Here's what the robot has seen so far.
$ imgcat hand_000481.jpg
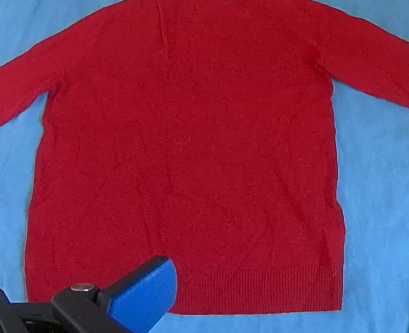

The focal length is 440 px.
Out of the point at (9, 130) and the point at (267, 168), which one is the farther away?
point at (9, 130)

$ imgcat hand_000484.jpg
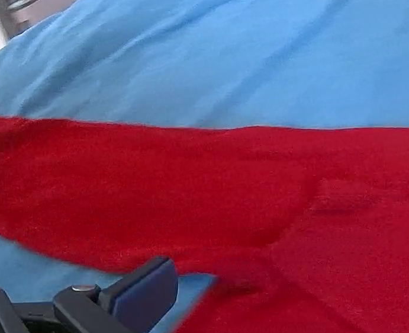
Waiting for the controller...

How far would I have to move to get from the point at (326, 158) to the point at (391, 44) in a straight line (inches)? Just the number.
8

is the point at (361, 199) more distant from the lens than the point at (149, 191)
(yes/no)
no

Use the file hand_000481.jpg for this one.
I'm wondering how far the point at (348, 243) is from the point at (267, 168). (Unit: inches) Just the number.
6

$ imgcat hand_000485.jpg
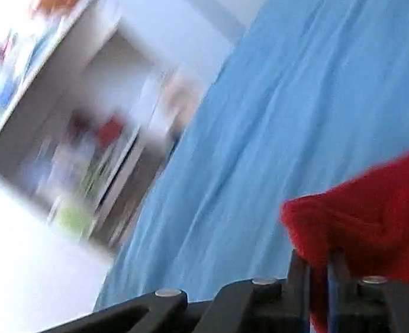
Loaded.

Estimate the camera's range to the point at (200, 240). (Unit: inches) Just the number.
21

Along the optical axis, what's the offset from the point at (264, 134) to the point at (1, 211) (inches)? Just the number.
25

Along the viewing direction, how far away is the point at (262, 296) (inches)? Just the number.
4

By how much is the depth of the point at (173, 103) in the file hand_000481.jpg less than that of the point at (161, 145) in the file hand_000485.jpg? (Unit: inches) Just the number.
20

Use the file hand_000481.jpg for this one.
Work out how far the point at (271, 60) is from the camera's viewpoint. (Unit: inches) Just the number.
27

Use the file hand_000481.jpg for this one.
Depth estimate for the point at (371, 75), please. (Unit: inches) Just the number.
25

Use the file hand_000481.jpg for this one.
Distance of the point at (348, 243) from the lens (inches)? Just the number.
21

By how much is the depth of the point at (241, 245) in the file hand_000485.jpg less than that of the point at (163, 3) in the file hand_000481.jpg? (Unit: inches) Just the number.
14

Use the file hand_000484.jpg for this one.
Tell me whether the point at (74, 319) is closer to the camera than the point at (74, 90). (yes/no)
yes

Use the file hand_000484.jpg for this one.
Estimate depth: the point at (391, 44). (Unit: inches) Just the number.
18

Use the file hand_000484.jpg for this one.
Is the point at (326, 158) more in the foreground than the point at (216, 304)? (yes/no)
no

